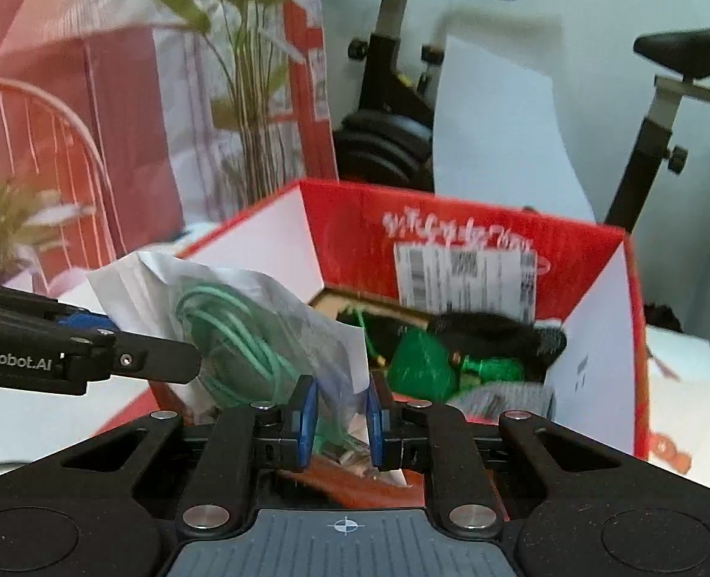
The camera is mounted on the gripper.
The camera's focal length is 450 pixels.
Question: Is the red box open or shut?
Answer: Open

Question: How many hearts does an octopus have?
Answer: An octopus has three hearts.

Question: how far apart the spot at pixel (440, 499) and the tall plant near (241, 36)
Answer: 76.6 cm

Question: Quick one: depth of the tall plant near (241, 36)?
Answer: 65.0 cm

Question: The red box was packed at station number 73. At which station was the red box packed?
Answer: Station 73

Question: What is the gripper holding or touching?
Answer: It is gripping a clear plastic bag with a coiled green cord inside.

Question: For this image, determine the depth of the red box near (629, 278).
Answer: 26.6 cm

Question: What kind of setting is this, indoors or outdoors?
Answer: Indoors, in a room

